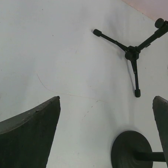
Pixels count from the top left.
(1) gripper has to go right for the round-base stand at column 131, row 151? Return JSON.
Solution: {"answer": true}
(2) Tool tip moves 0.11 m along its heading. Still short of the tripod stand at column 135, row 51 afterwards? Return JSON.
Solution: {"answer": true}
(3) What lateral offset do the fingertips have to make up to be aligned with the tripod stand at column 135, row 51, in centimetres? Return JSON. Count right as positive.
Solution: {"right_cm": 8}
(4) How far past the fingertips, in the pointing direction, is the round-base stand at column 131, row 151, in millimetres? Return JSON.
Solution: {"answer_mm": 20}
